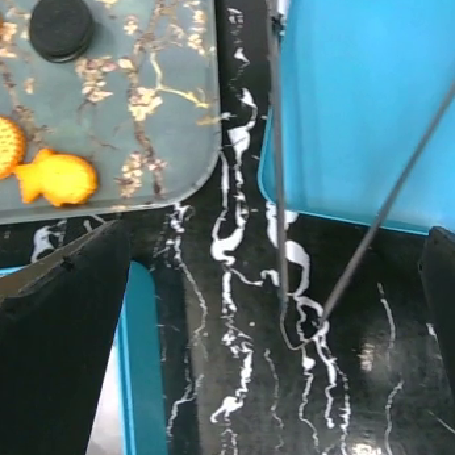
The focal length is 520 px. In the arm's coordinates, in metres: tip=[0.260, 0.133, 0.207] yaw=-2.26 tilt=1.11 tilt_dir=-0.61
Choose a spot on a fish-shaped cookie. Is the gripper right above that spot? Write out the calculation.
Fish-shaped cookie: at (65, 179)
Going straight down, the gripper lands at: (322, 271)
Offset right in the picture: about -0.169 m
Offset up in the picture: about 0.063 m
Picture right, in the arm's axes = (cos(yaw), sin(yaw)) = (cos(-2.26), sin(-2.26)) = (-0.636, -0.772)
Picture up, in the arm's axes = (-sin(yaw), cos(yaw)) = (0.772, -0.636)
Move = offset right * picture right + offset up * picture up = -0.169 * (-0.636, -0.772) + 0.063 * (0.772, -0.636) = (0.156, 0.090) m
Target = tip + move = (0.260, 0.133) + (0.156, 0.090) = (0.416, 0.223) m
Length of the move = sqrt(0.156^2 + 0.090^2) = 0.180 m
Lined up (within 0.02 m)? 0.180 >= 0.02, so no
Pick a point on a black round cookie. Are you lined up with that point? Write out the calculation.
Black round cookie: at (62, 28)
Going straight down, the gripper lands at: (322, 271)
Offset right in the picture: about -0.173 m
Offset up in the picture: about 0.168 m
Picture right, in the arm's axes = (cos(yaw), sin(yaw)) = (cos(-2.26), sin(-2.26)) = (-0.636, -0.772)
Picture up, in the arm's axes = (-sin(yaw), cos(yaw)) = (0.772, -0.636)
Move = offset right * picture right + offset up * picture up = -0.173 * (-0.636, -0.772) + 0.168 * (0.772, -0.636) = (0.240, 0.027) m
Target = tip + move = (0.260, 0.133) + (0.240, 0.027) = (0.500, 0.160) m
Length of the move = sqrt(0.240^2 + 0.027^2) = 0.242 m
Lined up (within 0.02 m)? 0.242 >= 0.02, so no
